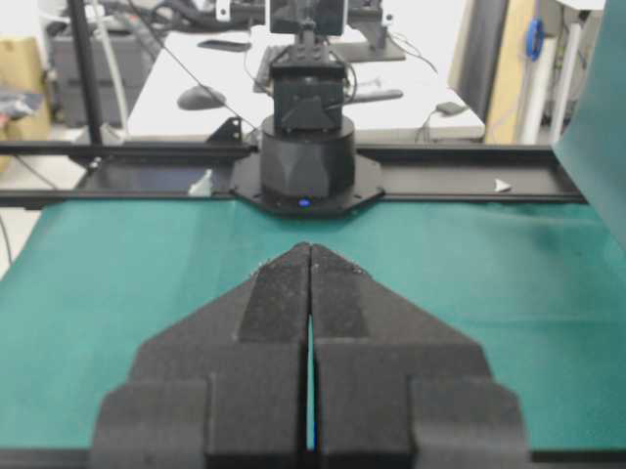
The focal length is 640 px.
### Between point (352,371) and point (73,111), which is at greater depth?
point (73,111)

### Relative to the camera, is point (610,207) farther off than point (324,128)?
nope

### How far into the scene is point (88,299), counting from the camera?
0.629 metres

### Which lies at a shorter distance from the camera: point (185,177) or point (68,287)?
point (68,287)

### Using depth, how far is point (68,287) from point (352,371)?
0.611 metres

